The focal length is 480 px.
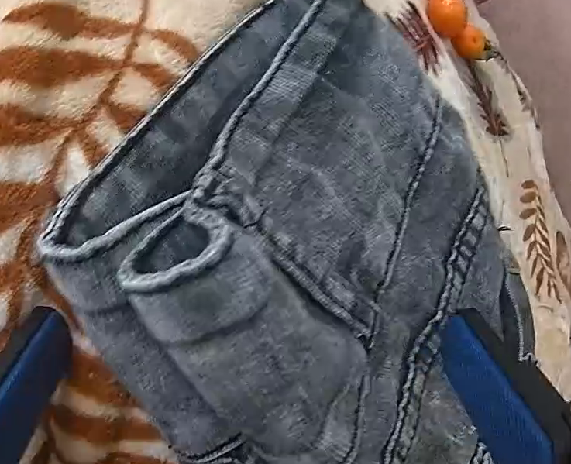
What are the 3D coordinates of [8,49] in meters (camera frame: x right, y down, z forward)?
(-0.071, -0.045, 0.099)

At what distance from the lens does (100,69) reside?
11.9 centimetres

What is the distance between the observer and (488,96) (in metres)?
0.449

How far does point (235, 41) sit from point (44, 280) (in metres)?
0.098

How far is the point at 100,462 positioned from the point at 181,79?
112 mm

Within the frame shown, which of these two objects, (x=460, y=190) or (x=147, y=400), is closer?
(x=147, y=400)

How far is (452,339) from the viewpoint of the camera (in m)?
0.110

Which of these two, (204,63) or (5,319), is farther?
(204,63)

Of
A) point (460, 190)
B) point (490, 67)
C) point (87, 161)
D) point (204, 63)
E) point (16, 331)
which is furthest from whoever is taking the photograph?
point (490, 67)

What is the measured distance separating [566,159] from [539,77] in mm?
144

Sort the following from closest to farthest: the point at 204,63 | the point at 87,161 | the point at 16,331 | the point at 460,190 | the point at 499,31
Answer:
the point at 16,331 < the point at 87,161 < the point at 204,63 < the point at 460,190 < the point at 499,31

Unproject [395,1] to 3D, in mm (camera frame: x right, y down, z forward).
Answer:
(83, -166, 311)

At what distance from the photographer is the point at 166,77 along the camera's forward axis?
133 millimetres

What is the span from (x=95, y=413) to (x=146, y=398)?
16mm

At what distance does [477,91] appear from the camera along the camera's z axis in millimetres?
419

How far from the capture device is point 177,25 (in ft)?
0.462

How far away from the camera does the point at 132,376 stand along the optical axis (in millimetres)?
107

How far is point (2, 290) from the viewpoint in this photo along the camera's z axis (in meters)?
0.097

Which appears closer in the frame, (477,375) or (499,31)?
(477,375)

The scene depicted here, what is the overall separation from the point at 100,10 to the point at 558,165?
2.437 ft

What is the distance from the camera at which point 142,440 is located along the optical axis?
4.73 inches

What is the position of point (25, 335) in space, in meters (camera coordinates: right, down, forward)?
(-0.056, 0.024, 0.091)

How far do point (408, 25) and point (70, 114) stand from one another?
28.0 centimetres
